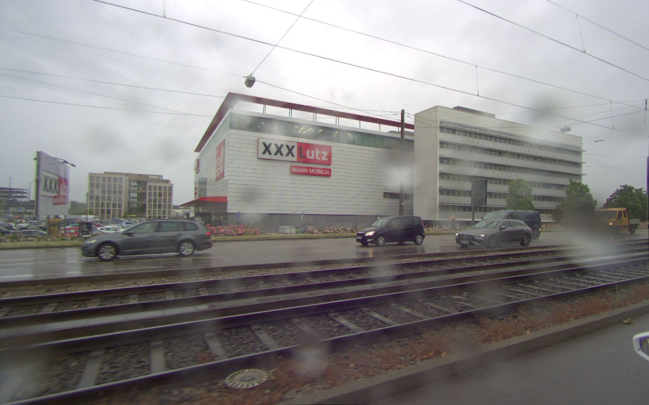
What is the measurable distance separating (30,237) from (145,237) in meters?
16.5

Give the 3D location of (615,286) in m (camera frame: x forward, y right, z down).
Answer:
(7.60, 6.59, 1.79)

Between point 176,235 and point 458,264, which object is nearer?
point 458,264

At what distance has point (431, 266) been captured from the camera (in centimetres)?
1084

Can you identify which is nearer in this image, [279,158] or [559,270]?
[559,270]

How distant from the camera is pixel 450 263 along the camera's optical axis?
445 inches

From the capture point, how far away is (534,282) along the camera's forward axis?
8.56 metres

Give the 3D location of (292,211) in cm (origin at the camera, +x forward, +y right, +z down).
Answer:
(7668, -799, 140)

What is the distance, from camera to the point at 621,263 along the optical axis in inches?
438

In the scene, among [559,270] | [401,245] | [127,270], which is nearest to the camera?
[559,270]

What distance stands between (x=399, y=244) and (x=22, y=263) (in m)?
15.6

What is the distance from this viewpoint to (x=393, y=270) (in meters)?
10.1

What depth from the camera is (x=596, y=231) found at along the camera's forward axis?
30.4 m

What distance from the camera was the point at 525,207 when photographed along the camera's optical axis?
4638 centimetres

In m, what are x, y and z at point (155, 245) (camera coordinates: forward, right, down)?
(12.62, -6.49, 1.48)

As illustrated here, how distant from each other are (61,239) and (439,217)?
222ft

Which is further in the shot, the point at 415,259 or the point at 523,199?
the point at 523,199

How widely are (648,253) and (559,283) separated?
890 centimetres

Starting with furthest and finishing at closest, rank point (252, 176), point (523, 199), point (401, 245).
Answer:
point (252, 176)
point (523, 199)
point (401, 245)

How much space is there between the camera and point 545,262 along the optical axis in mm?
10341

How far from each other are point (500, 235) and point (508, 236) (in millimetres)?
451

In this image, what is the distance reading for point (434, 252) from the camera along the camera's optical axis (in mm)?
13124

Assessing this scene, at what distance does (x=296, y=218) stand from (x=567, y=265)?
68167 mm
